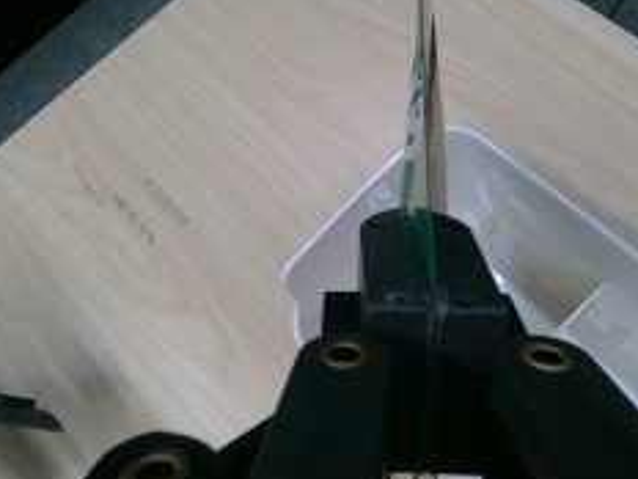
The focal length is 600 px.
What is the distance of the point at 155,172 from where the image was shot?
440 mm

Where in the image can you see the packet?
[427,116]

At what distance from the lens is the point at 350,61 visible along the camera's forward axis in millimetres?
435

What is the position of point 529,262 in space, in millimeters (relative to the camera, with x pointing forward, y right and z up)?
(350, 125, -14)

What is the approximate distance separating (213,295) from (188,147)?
0.115 m

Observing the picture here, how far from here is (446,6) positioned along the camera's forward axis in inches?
17.03

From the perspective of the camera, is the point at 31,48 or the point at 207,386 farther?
the point at 31,48

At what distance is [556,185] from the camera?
377mm

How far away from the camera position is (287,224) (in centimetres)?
40.6

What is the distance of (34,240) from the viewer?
44.3cm

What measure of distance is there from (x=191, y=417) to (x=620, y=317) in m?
0.260

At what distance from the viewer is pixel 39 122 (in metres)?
0.476

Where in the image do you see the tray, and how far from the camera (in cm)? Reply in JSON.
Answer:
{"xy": [617, 337], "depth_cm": 33.1}

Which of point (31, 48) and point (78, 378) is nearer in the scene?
point (78, 378)

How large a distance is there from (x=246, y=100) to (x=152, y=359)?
0.636 feet

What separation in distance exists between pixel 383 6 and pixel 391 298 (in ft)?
1.345

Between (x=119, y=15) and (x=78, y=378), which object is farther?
(x=119, y=15)

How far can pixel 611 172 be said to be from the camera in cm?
37.1

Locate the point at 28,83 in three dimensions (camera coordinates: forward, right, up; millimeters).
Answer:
(1255, -601, 324)
